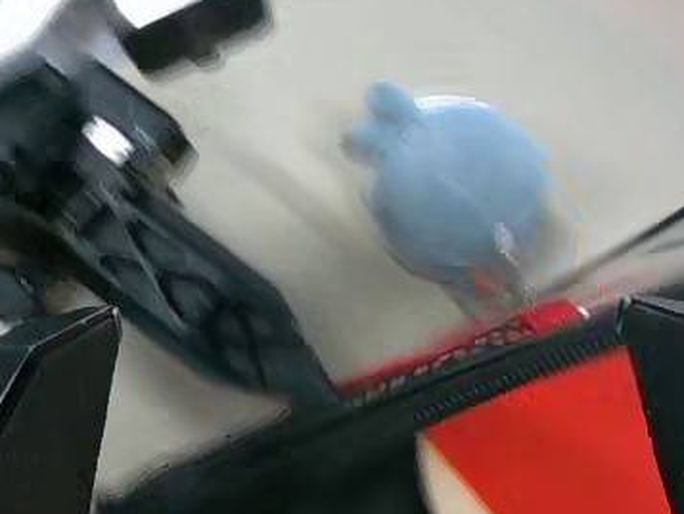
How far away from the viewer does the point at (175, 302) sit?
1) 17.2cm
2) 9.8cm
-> 1
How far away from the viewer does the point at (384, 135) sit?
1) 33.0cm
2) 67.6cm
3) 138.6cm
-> 1
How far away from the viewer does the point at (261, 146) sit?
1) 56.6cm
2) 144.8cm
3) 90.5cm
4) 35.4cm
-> 4
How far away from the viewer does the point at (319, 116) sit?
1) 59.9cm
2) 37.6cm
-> 2
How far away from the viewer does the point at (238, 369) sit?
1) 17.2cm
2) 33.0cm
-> 1
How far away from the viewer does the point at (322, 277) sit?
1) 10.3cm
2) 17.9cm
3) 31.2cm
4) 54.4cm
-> 3
